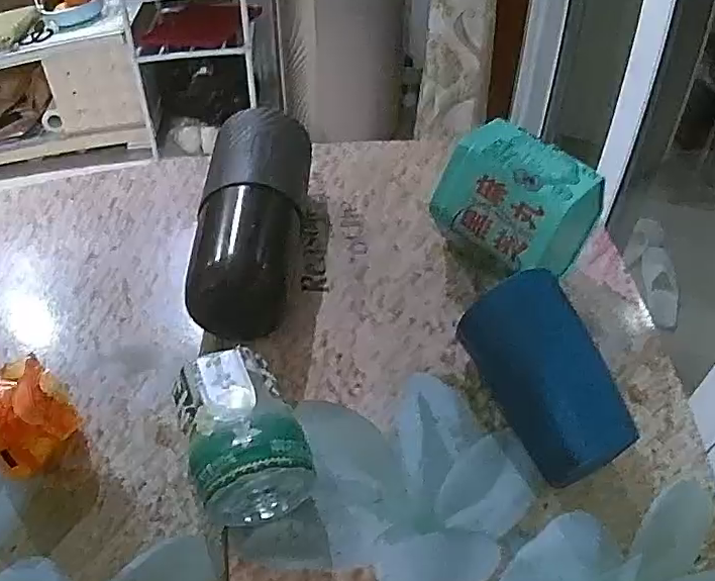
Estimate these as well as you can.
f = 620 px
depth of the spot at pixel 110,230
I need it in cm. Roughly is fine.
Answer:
49 cm
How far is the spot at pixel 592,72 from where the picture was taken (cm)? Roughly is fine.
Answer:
159 cm
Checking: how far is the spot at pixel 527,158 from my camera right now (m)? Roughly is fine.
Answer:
0.41 m
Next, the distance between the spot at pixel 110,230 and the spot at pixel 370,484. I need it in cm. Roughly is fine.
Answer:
30 cm
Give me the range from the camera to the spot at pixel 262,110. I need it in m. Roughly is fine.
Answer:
0.47 m
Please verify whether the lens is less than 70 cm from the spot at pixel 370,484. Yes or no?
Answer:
Yes
